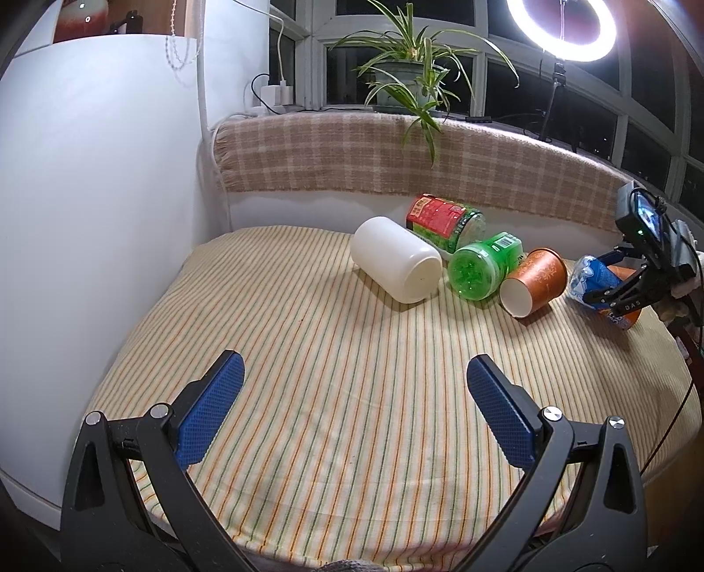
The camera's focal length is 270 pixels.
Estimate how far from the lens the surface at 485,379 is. 88 millimeters
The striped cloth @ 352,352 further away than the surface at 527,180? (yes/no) no
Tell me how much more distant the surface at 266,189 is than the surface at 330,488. 308 millimeters
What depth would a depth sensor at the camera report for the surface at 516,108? 852 millimeters
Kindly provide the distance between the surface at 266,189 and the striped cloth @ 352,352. 347 millimeters
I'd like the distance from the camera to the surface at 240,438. 172 millimeters
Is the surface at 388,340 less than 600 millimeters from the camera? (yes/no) yes
